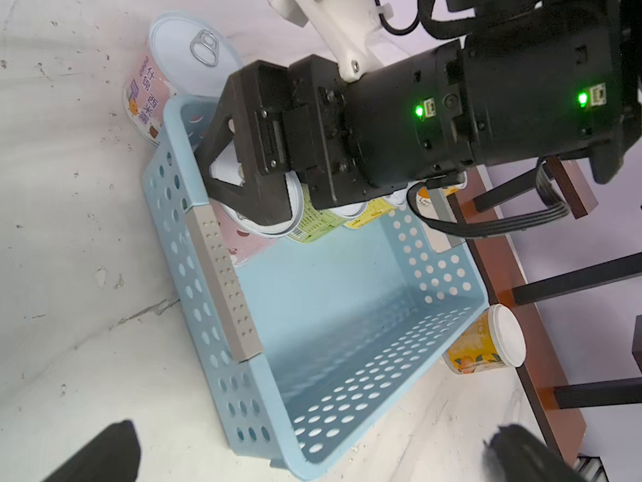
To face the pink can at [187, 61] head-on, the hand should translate 92 mm to the left and 73 mm up.
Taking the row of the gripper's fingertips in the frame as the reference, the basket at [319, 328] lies above it.
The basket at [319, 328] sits 235 mm from the gripper's fingertips.
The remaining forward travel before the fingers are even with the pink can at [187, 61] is 220 mm.
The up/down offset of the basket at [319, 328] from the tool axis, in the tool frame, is 130 mm down.
